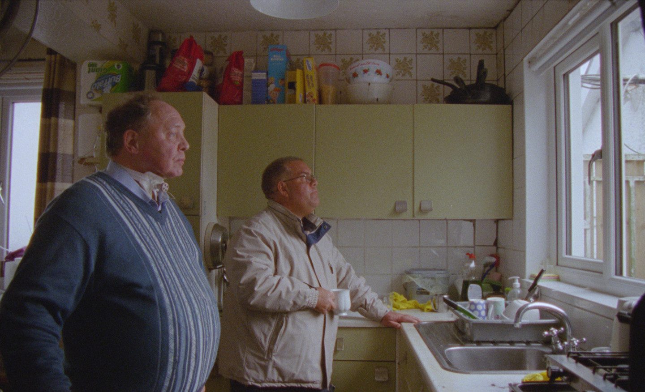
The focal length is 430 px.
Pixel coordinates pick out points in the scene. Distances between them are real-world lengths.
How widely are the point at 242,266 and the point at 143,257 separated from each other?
0.61 meters

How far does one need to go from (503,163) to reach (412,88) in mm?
716

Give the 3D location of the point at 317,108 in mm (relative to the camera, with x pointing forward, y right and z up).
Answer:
(2367, -26, 477)

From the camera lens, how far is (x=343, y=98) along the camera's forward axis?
2.66 metres

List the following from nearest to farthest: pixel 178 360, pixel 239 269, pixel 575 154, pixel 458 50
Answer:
pixel 178 360, pixel 239 269, pixel 575 154, pixel 458 50

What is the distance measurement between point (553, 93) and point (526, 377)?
1.50m

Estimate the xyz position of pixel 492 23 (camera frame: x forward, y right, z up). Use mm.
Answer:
(2564, 1008, 1024)

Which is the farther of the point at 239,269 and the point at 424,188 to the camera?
the point at 424,188

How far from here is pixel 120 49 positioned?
7.79ft

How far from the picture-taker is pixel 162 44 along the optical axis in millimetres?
2568

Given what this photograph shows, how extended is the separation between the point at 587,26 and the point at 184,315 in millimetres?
1844

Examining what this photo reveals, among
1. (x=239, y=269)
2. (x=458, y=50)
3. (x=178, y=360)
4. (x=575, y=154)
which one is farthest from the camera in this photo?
(x=458, y=50)

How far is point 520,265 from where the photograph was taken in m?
2.23

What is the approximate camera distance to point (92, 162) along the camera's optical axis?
2.40 m

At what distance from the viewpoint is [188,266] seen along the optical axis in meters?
1.19

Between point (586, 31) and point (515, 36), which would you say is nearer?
point (586, 31)

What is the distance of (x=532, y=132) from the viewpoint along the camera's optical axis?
2.19m

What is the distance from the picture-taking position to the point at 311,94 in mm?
2410

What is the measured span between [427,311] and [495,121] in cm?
108

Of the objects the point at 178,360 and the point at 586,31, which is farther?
the point at 586,31

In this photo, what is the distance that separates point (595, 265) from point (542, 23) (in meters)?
1.10

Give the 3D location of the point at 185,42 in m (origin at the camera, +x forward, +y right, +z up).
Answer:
(2.37, -0.75, 0.84)

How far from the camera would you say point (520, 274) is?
222 centimetres
